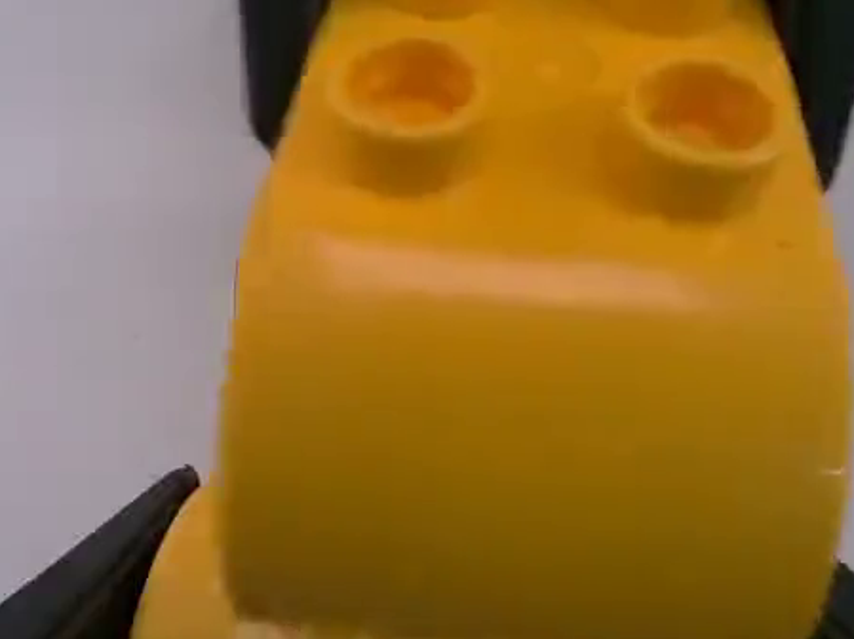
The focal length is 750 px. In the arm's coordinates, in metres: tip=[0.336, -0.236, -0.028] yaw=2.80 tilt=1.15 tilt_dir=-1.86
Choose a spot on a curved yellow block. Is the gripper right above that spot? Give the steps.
Curved yellow block: at (537, 440)
Going straight down, the gripper lands at: (442, 504)
Gap right in the picture ≈ 0.011 m
Gap up in the picture ≈ -0.017 m (measured in the arm's xy plane; from this camera angle, the point appears above the landing spot)
Picture right, in the arm's axes = (cos(yaw), sin(yaw)) = (cos(2.80), sin(2.80)) = (-0.942, 0.335)
Picture up, in the arm's axes = (-sin(yaw), cos(yaw)) = (-0.335, -0.942)
Move = gap right × picture right + gap up × picture up = 0.011 × (-0.942, 0.335) + (-0.017) × (-0.335, -0.942) = (-0.005, 0.020) m
New position = tip + move = (0.336, -0.236) + (-0.005, 0.020) = (0.331, -0.216) m
Length of the move = √((-0.005)² + 0.020²) = 0.021 m
Lined up (within 0.02 m)? 0.021 ≥ 0.02, so no
